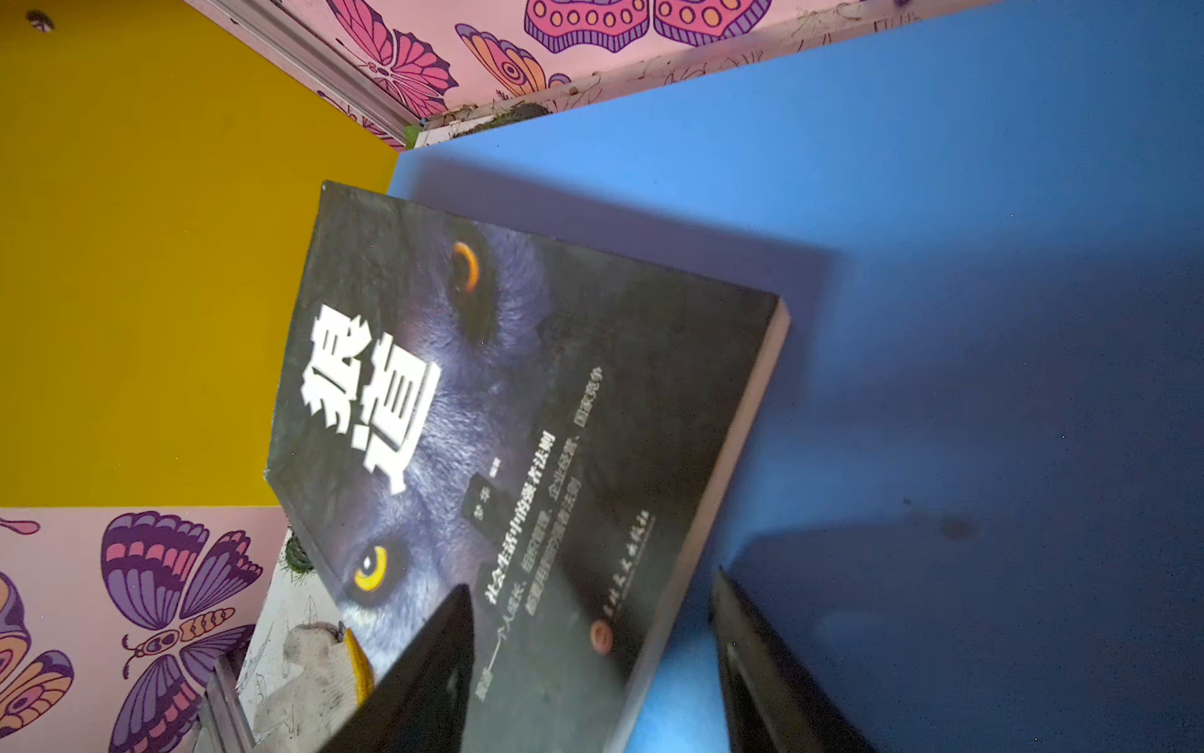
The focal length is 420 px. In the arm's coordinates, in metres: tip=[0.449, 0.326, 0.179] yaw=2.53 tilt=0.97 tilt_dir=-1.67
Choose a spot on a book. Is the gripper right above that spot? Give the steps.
Book: at (524, 385)
Going straight down, the gripper lands at: (598, 605)
Offset right in the picture ≈ -0.022 m
Offset up in the picture ≈ 0.052 m
Picture right, in the arm's axes = (cos(yaw), sin(yaw)) = (cos(2.53), sin(2.53)) = (-0.819, 0.574)
Picture up, in the arm's axes = (-sin(yaw), cos(yaw)) = (-0.574, -0.819)
Move = offset right × picture right + offset up × picture up = -0.022 × (-0.819, 0.574) + 0.052 × (-0.574, -0.819) = (-0.012, -0.055) m
Goal = tip + move = (0.449, 0.326) + (-0.012, -0.055) = (0.437, 0.271) m
Length of the move = √((-0.012)² + (-0.055)²) = 0.056 m
Lined up (within 0.02 m)? 0.056 ≥ 0.02, so no
